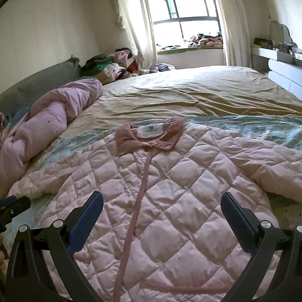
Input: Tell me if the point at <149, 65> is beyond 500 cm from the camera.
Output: No.
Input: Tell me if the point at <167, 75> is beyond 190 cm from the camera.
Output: No.
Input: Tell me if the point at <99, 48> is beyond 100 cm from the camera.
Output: Yes.
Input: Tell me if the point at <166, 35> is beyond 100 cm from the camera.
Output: Yes.
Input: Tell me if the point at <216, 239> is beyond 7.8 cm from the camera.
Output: Yes.
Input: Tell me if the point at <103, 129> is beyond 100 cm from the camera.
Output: No.
